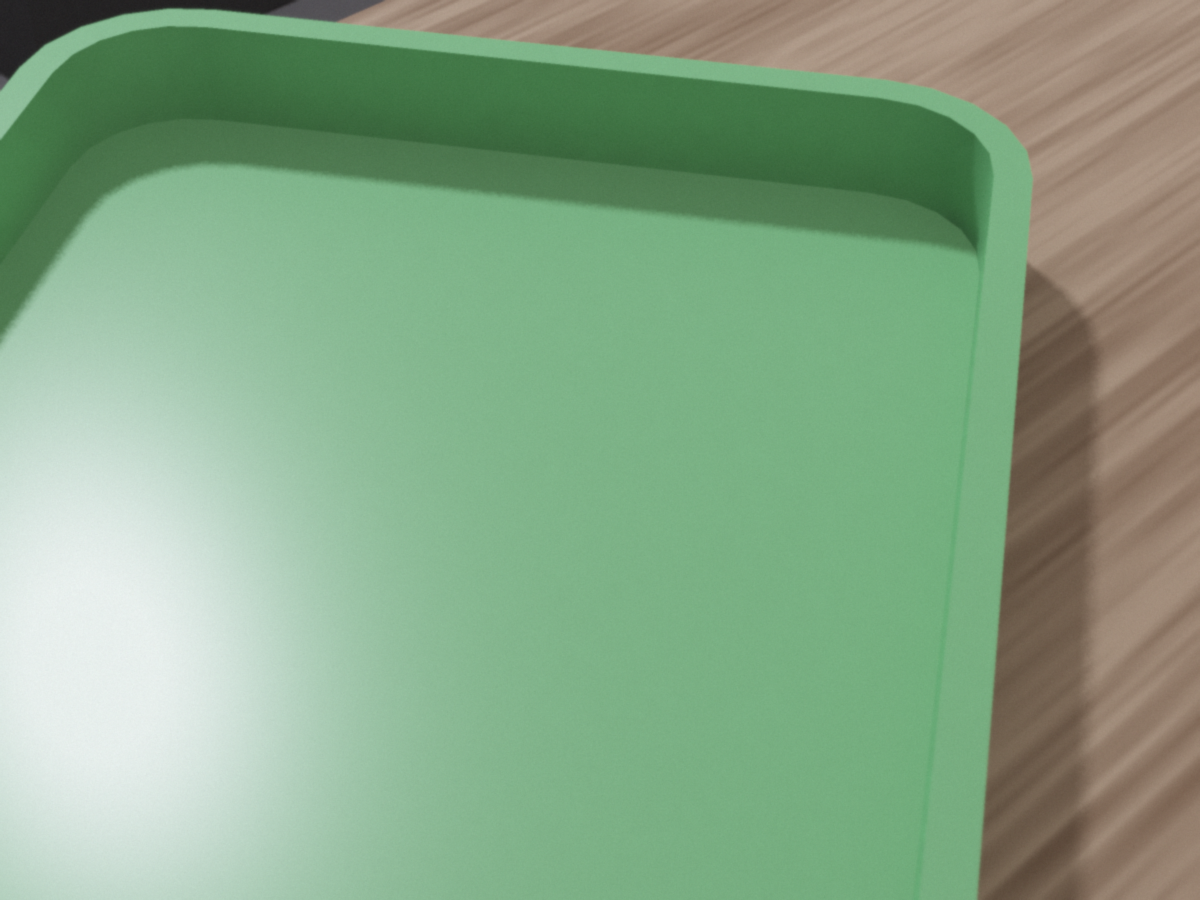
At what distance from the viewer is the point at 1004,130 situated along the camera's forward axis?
441 millimetres

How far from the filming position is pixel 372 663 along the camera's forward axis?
357mm

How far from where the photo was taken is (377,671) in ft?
1.17

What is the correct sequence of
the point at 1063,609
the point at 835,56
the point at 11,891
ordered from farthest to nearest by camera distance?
the point at 835,56
the point at 1063,609
the point at 11,891

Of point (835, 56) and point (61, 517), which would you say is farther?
point (835, 56)

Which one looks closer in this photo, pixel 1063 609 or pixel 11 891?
pixel 11 891

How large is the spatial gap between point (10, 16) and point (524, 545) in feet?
5.72

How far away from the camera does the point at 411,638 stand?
36.1 centimetres

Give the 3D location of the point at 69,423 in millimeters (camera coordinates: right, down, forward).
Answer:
(-102, -5, 405)

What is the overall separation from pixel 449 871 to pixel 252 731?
4.4 centimetres

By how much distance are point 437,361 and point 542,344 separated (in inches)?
0.85

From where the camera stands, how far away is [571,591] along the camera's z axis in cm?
37.0

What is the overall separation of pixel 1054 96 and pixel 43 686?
0.924 feet

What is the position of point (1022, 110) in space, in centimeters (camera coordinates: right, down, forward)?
(10.0, -8.1, 49.9)

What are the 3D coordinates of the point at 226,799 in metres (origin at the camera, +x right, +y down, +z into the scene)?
(-0.059, 0.056, 0.334)

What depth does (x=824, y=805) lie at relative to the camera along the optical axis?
1.094ft

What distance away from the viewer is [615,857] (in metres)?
0.33

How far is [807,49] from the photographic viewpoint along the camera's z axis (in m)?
0.52

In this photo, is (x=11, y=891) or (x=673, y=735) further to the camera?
(x=673, y=735)

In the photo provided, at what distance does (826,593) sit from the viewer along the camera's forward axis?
1.213 ft

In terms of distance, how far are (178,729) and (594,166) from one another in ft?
0.60

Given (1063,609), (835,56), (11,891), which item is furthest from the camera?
(835,56)

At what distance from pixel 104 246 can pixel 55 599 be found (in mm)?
108
